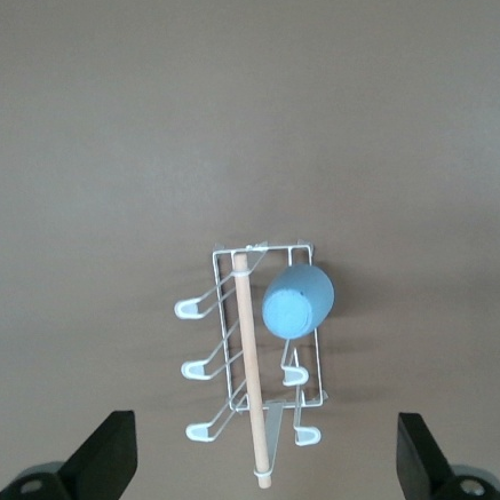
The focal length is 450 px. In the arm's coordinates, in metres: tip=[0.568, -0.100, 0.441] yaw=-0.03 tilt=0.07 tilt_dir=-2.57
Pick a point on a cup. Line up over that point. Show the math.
Cup: pixel (296, 301)
Where the gripper would land: (301, 296)
Offset right in the image ≈ -0.005 m
Offset up in the image ≈ -0.005 m
Image right, in the arm's axes = (cos(yaw), sin(yaw)) = (cos(-0.03), sin(-0.03)) = (1.000, -0.030)
Image up, in the arm's axes = (-sin(yaw), cos(yaw)) = (0.030, 1.000)
Move = offset right * image right + offset up * image up = -0.005 * (1.000, -0.030) + (-0.005) * (0.030, 1.000) = (-0.005, -0.005) m
New position = tip + move = (0.568, -0.100) + (-0.005, -0.005) = (0.563, -0.105) m
Distance to move = sqrt((-0.005)^2 + (-0.005)^2) = 0.007 m
Already lined up (within 0.02 m)? 0.007 < 0.02, so yes
